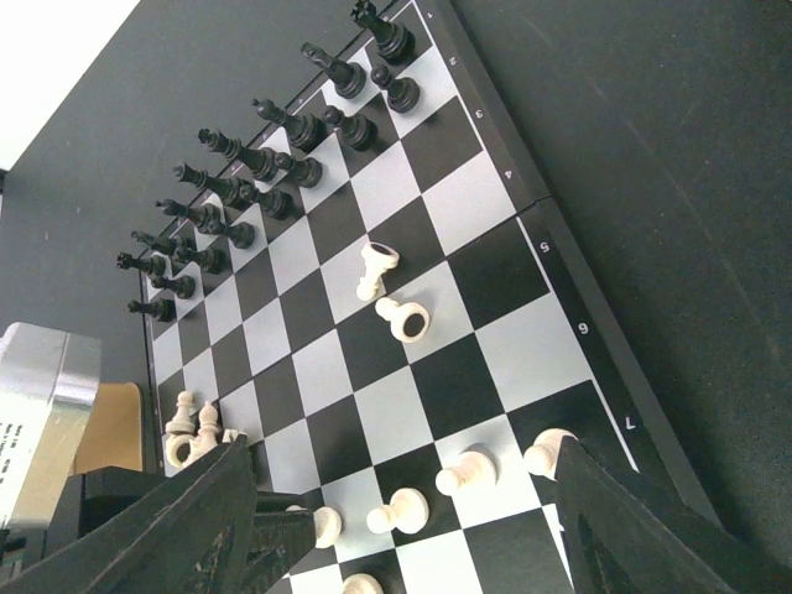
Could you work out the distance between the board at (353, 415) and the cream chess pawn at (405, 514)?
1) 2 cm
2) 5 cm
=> 2)
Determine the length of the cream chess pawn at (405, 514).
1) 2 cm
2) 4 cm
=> 1)
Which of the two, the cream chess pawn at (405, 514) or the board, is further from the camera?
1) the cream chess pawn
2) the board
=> 2)
